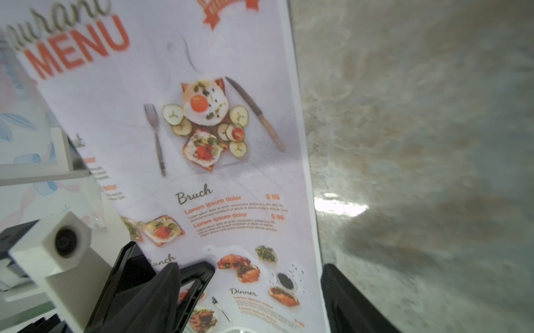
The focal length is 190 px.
In gripper terms, how much left/right and up/down until the tool tip points at the menu @ (167, 82)?
A. left 4.5 cm, down 8.1 cm B. right 4.5 cm, up 8.1 cm C. left 4.5 cm, up 8.1 cm D. right 4.5 cm, down 8.1 cm
-> C.
Along the viewing direction, how far away is the menu @ (167, 82)?
A. 19.0 cm B. 9.3 cm C. 13.3 cm D. 27.1 cm
-> B.
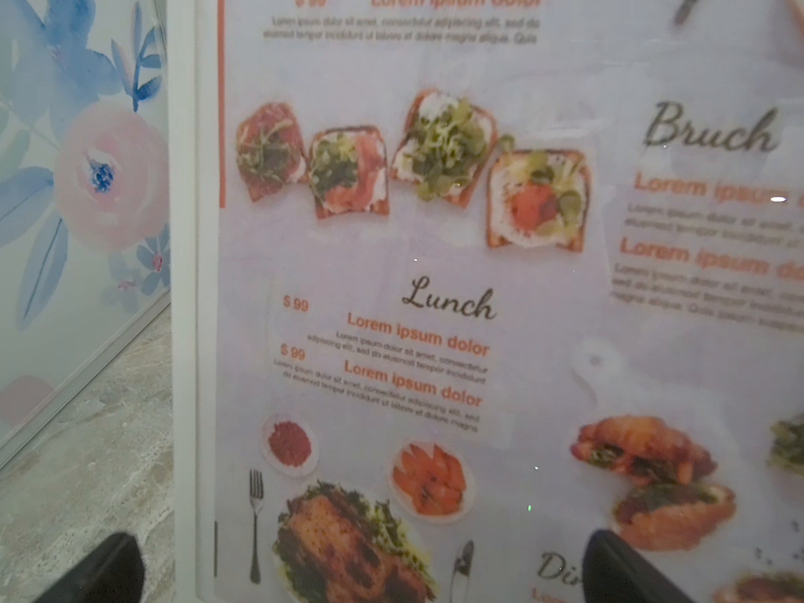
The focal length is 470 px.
In gripper terms, how much left/right and up/down until the tool tip points at the menu?
A. left 5.6 cm, up 5.3 cm B. right 5.6 cm, up 5.3 cm C. left 5.6 cm, down 5.3 cm D. right 5.6 cm, down 5.3 cm
-> B.
Along the viewing direction, how far away is the menu?
A. 4.9 cm B. 10.3 cm
-> B.
